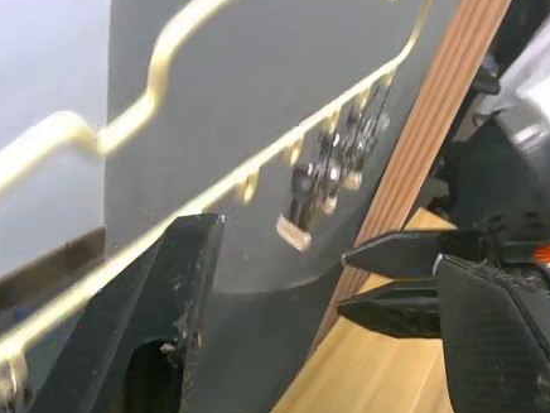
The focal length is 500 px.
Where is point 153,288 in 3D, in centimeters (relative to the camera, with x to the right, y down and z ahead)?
(-1.7, 1.2, 7.1)

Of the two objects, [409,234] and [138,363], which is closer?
[138,363]

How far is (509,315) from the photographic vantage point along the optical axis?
0.074 m

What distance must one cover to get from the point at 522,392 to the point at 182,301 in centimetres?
5.0

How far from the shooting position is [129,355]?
0.198ft

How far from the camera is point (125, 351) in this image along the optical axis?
61 millimetres

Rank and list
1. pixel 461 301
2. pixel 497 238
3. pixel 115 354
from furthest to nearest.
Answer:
pixel 497 238, pixel 461 301, pixel 115 354

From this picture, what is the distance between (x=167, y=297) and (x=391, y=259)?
185 mm

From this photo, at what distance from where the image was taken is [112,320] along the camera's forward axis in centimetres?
6.6

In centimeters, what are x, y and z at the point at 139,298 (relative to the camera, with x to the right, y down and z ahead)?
(-1.9, 1.3, 6.9)

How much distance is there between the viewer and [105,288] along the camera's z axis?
73mm

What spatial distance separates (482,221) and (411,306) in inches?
2.61

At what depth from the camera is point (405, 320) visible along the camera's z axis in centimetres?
19.5

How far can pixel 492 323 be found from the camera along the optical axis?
0.078m

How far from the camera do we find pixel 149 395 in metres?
0.065

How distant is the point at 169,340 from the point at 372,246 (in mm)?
188

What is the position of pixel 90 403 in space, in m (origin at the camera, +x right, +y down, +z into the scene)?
(-0.020, 0.021, 0.054)

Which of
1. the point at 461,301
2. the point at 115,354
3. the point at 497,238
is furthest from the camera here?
the point at 497,238

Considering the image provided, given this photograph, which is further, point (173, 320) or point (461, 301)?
point (461, 301)

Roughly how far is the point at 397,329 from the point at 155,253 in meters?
0.143

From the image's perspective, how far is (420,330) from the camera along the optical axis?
7.73 inches
